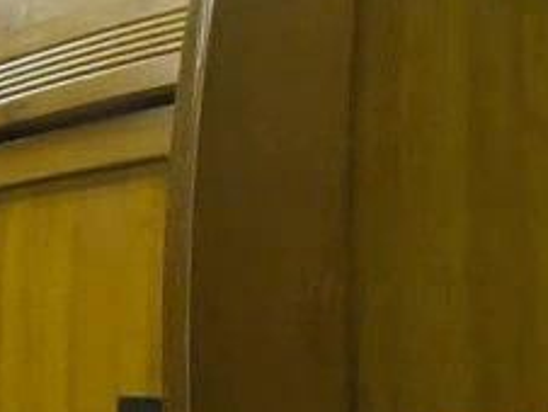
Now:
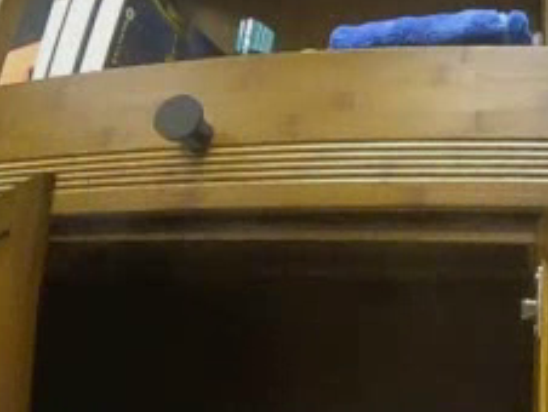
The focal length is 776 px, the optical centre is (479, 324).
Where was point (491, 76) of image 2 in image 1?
out of view
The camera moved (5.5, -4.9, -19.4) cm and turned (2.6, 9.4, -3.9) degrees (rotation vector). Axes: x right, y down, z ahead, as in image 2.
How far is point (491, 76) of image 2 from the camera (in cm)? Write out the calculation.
In image 1: out of view, so can't triangulate
Depth by eye ≈ 56.7 cm
